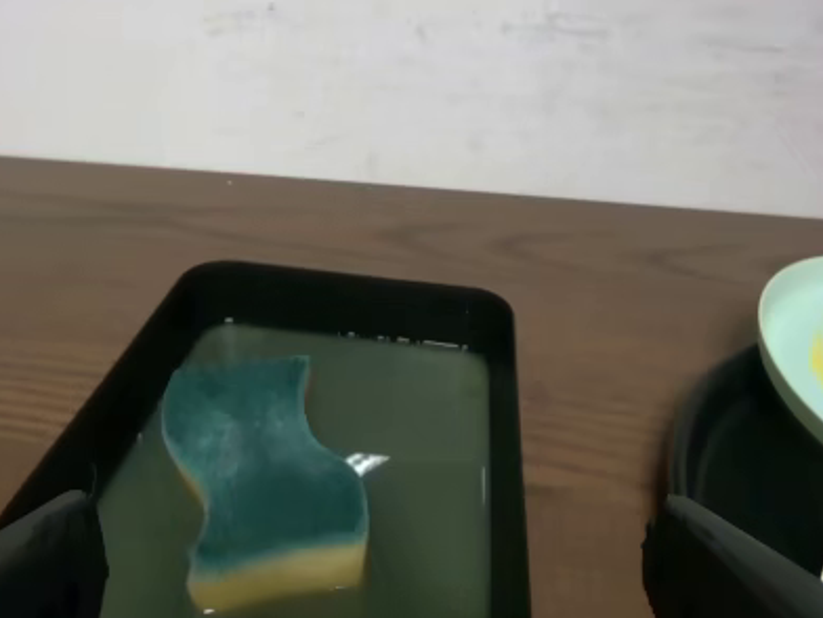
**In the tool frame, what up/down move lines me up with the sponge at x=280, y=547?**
12.0 centimeters down.

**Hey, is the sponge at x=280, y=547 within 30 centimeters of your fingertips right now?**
Yes.

